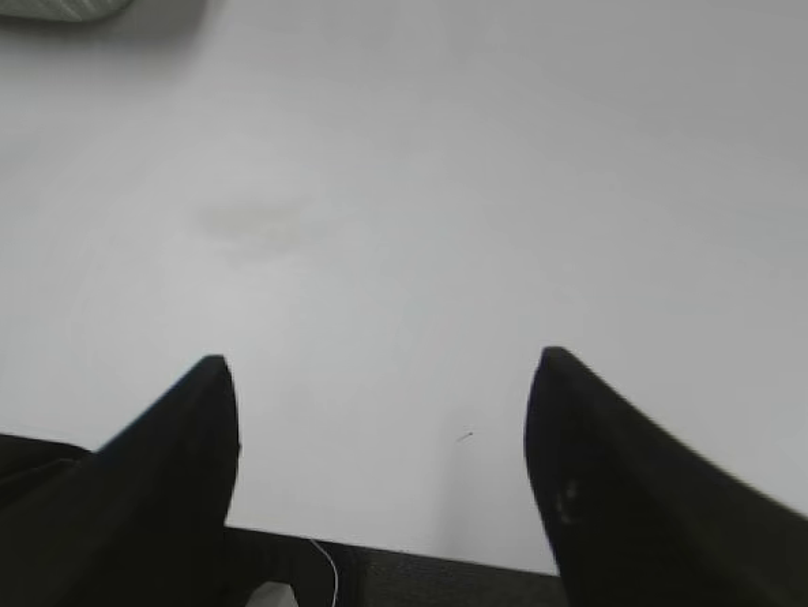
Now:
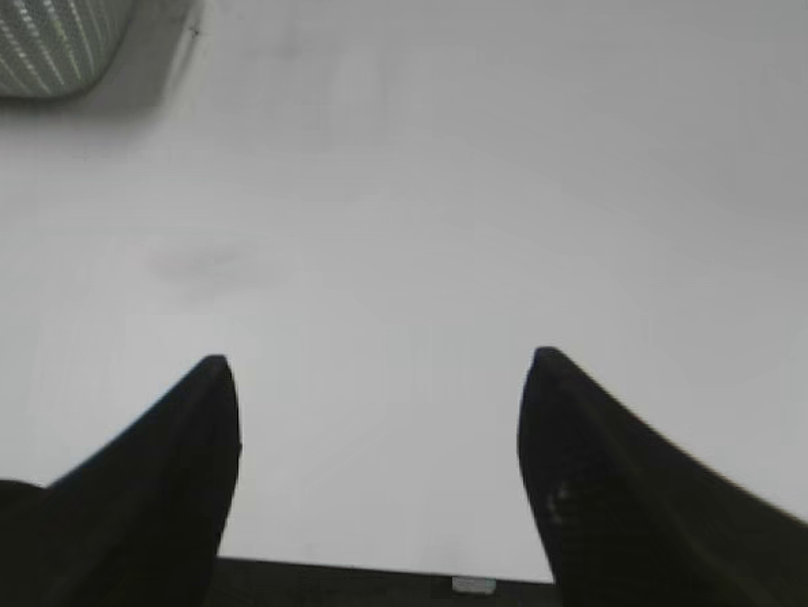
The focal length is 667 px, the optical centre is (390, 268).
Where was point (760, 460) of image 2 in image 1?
out of view
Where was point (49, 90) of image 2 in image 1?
[76, 14]
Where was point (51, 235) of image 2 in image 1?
[85, 187]
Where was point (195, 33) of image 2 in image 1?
out of view
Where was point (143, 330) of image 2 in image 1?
[184, 301]
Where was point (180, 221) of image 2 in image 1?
[222, 178]
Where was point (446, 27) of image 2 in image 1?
out of view
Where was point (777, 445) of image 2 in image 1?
out of view
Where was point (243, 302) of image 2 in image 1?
[288, 275]
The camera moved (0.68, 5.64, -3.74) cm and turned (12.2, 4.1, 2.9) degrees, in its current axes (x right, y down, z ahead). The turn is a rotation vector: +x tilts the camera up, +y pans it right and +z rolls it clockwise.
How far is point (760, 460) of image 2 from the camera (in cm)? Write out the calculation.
Same point in image 1: out of view, so can't triangulate
Depth ≈ 31.4 cm
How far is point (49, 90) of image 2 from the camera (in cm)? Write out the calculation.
Same point in image 1: (76, 14)
Lens distortion: small
Corrected for the turn = (76, 14) rotated by (-12.2, -4.1, -2.9) degrees = (26, 177)
Disparity in y = 177 - 90 = 87 px
Pixels from centre = 177 - 268 = -91 px
Depth = (focal length · move down - pixels from centre · move ahead) / disparity = (667 · 5.64 - (-91) · (-3.74)) / 87 = (3761.88 - 340.34) / 87 = 3421.54 / 87 = 39.3 cm
